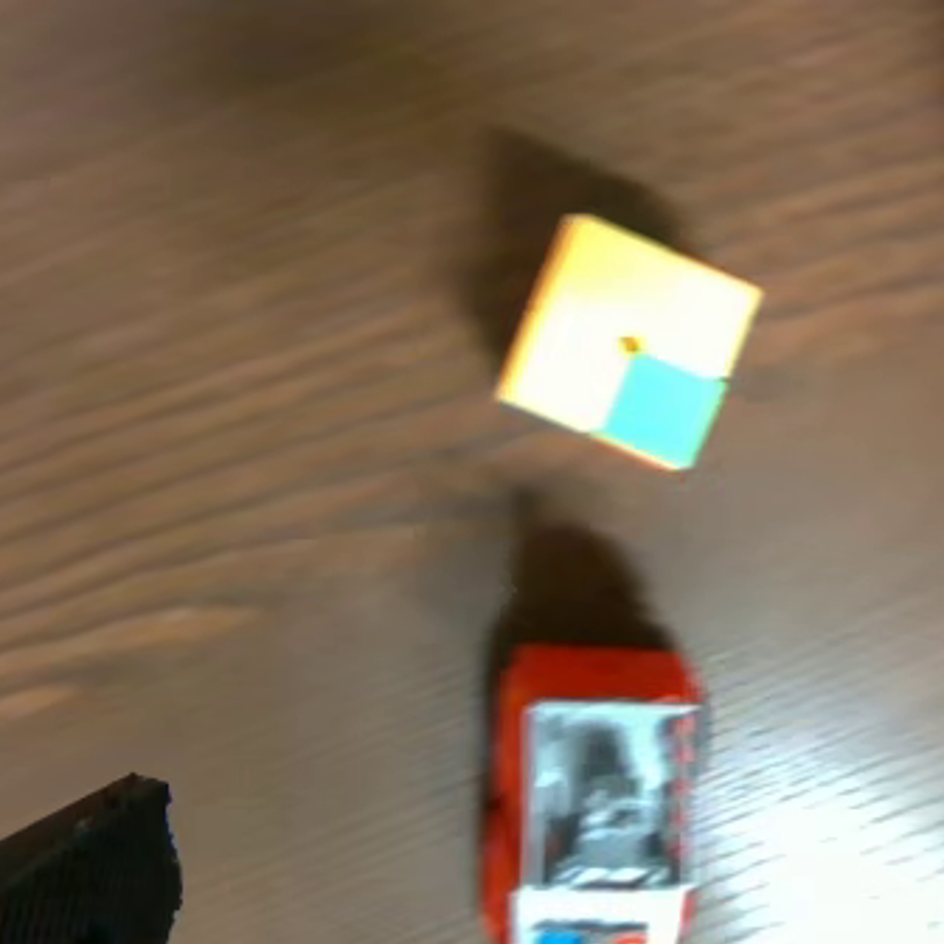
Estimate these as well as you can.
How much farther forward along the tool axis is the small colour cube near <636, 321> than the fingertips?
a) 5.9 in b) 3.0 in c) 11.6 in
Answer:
a)
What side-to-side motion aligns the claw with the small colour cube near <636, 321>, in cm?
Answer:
right: 1.0 cm
